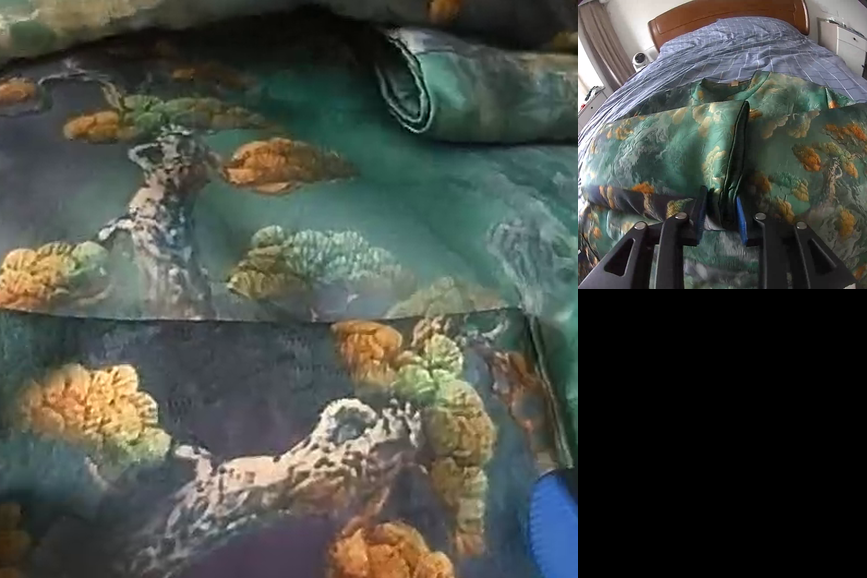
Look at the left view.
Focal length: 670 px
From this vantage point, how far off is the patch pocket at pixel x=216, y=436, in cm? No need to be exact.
11 cm
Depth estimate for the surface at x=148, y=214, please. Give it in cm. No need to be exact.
14 cm
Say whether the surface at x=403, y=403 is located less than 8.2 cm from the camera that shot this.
no
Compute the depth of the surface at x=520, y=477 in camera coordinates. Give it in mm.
113 mm
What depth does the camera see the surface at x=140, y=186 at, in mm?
146 mm
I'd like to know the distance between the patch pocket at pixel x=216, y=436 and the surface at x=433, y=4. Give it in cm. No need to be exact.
15 cm
